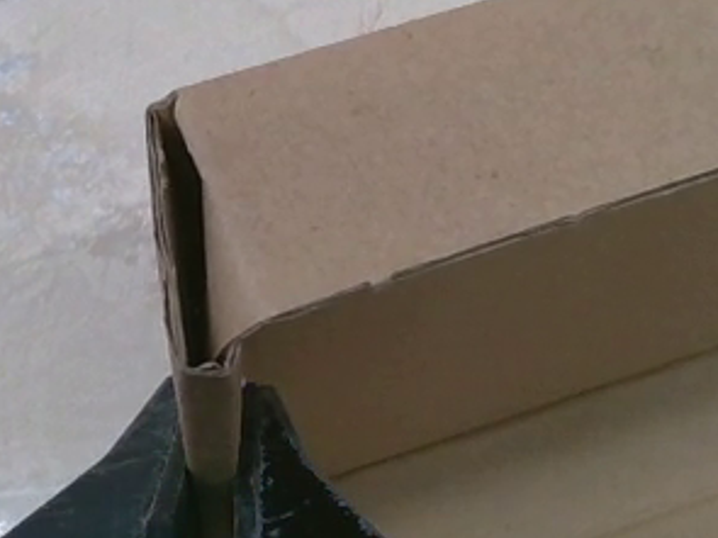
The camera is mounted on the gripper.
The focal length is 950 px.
Estimate how far from the lens the spot at pixel (x=42, y=127) is.
Answer:
About 33.9 centimetres.
Estimate how far from the lens the spot at pixel (x=52, y=122) is.
Answer:
About 33.9 centimetres.
Estimate how far from the lens the spot at pixel (x=83, y=166) is.
Answer:
About 33.4 centimetres.
Estimate how far from the lens the spot at pixel (x=96, y=312) is.
Answer:
About 31.7 centimetres.
